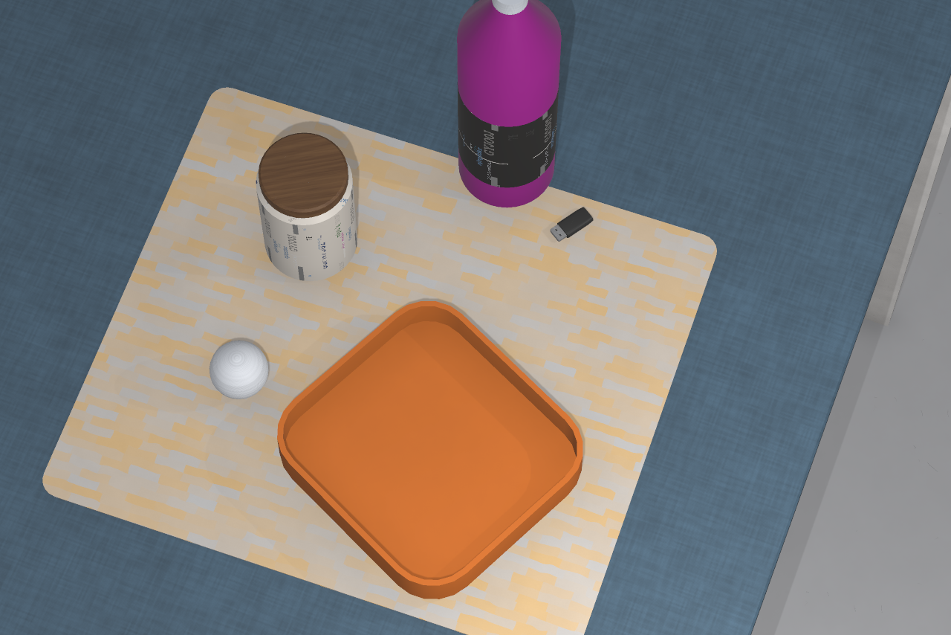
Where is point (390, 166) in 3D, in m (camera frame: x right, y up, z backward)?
(-0.078, 0.138, -2.657)

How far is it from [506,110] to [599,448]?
1.020ft

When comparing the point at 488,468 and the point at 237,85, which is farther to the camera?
the point at 237,85

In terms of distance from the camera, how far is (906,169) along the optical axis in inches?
104.60

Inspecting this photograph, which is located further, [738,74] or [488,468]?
[738,74]

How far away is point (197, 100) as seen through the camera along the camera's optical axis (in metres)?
2.69

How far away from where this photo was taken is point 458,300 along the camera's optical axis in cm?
260.1

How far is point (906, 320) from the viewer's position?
140.35 inches

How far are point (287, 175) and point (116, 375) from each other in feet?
0.80

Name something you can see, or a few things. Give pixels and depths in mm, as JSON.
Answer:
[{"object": "tray", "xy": [430, 449], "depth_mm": 2538}, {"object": "jar", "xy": [307, 207], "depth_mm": 2484}]

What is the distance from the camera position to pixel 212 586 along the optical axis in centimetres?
249.0

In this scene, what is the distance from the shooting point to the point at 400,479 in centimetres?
252.7

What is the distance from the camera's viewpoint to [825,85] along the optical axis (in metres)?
2.69

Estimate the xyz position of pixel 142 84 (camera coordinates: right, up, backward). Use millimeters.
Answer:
(-309, 216, -2694)

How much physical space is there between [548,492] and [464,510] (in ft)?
0.26

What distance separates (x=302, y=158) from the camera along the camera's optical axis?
8.214 ft

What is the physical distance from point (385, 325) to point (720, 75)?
1.348ft
